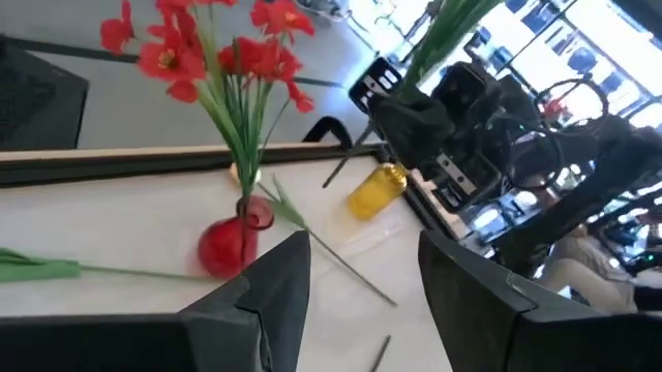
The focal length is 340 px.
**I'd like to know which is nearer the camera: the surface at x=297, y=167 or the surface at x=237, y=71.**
surface at x=237, y=71

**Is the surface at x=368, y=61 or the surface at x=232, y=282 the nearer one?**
surface at x=232, y=282

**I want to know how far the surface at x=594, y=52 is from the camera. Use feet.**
11.8

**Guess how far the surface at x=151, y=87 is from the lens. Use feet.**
5.4

